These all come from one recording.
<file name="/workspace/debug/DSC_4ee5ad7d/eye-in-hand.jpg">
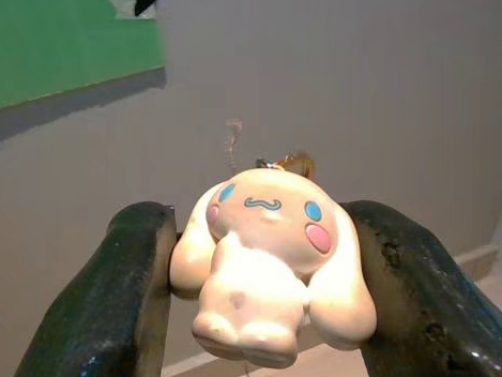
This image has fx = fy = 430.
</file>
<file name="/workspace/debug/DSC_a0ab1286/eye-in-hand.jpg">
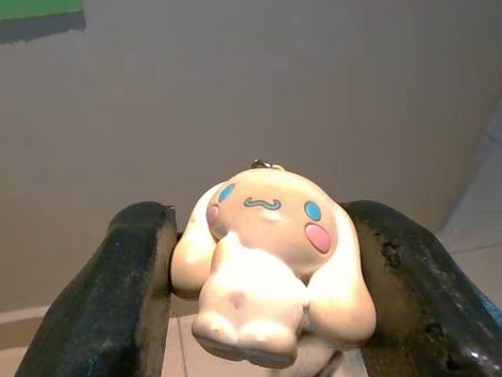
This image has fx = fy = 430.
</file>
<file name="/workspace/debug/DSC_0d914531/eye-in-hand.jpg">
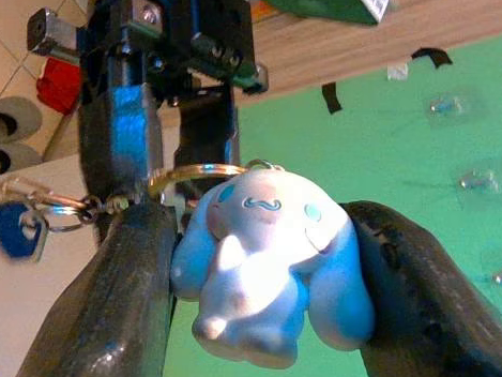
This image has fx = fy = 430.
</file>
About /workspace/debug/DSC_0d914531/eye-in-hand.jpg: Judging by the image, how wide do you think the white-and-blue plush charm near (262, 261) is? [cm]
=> 3.8
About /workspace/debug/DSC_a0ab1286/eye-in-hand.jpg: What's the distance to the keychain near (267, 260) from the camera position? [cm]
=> 7.7
